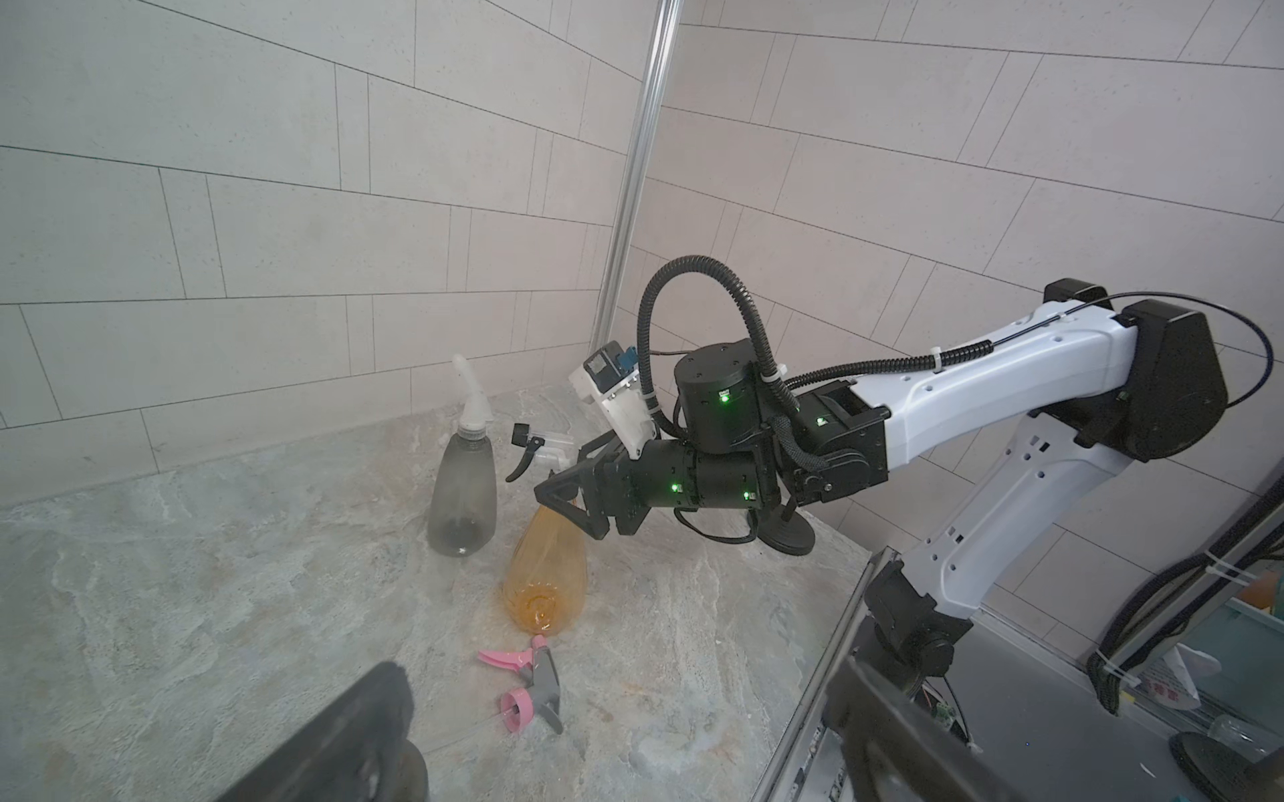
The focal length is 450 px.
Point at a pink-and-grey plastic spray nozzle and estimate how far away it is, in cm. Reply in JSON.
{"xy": [528, 700], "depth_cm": 40.2}
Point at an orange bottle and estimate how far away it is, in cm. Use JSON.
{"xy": [546, 583], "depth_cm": 47.6}
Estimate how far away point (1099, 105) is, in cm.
52.6
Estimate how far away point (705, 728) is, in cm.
43.9
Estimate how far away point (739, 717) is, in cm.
45.8
